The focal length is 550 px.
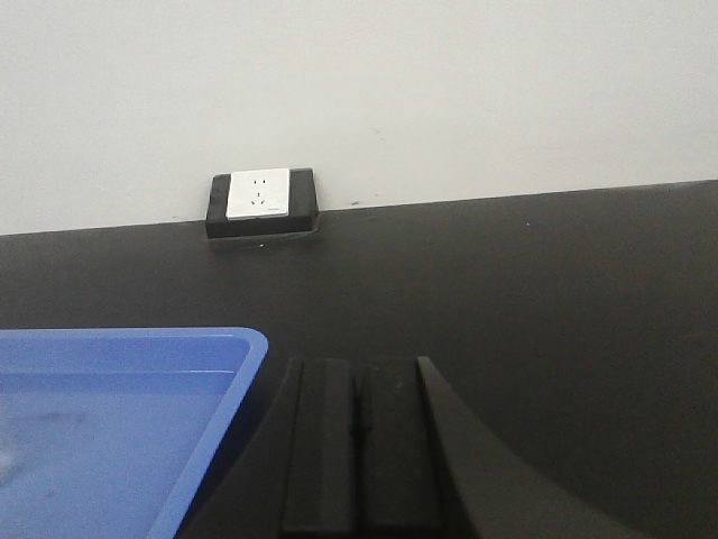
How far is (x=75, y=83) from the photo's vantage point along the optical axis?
0.784 metres

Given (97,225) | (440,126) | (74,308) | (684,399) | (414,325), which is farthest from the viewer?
(97,225)

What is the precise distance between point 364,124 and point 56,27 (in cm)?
43.6

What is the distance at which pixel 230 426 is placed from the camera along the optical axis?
1.125 ft

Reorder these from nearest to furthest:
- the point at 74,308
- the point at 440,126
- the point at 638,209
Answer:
the point at 74,308 < the point at 638,209 < the point at 440,126

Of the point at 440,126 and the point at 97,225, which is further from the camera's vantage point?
the point at 97,225

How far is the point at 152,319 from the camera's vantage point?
55.2cm

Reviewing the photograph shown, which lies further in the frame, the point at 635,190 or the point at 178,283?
the point at 635,190

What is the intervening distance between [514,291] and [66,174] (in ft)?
2.202

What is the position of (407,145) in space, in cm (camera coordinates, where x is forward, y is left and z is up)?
(80.8, -7.2, 15.5)

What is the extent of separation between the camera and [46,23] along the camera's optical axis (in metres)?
0.756

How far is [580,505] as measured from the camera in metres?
0.069

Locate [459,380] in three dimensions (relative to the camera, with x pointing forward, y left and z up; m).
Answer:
(0.419, -0.076, -0.097)

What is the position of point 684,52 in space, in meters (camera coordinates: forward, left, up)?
(0.754, -0.440, 0.269)

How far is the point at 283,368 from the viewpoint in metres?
0.448

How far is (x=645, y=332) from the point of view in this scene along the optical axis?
45.4 centimetres

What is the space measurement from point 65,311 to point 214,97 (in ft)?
1.184

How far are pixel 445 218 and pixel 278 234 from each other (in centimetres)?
22.8

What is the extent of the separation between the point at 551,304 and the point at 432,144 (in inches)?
14.43

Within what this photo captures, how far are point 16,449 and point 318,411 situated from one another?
0.390m

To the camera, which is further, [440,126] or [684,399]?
[440,126]

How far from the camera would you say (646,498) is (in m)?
0.304

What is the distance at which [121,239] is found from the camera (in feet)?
2.575
